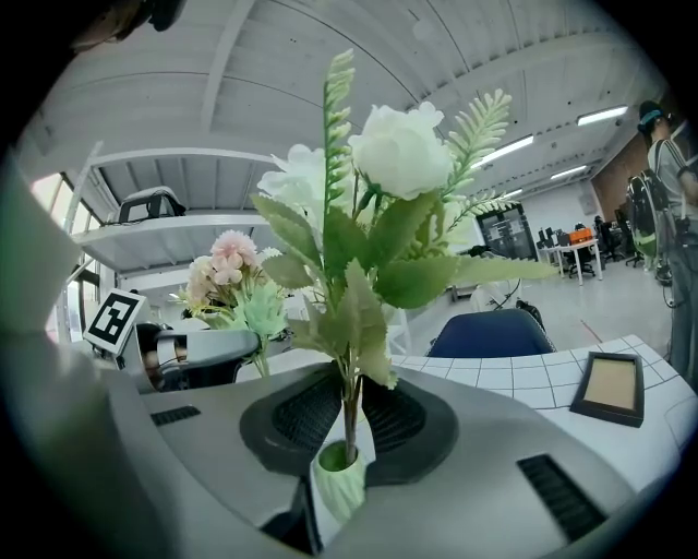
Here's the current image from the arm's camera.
Question: Estimate the true distance between point (305, 137) and point (233, 165).
Answer: Around 1.380 m.

Question: is the camera less than 0.34 m away from point (459, 319)
Answer: Nope.

Question: Is the distance from the camera to point (305, 137) greater than the distance to point (338, 234)?
Answer: Yep.

Question: So how far away from us is point (233, 165) in this picture?
Answer: Around 0.732 m.

Question: Which lies at the greater depth: point (202, 272) or point (312, 262)?
Answer: Point (202, 272).

Question: What's the distance from my viewpoint to point (257, 328)?
Answer: Around 0.177 m.

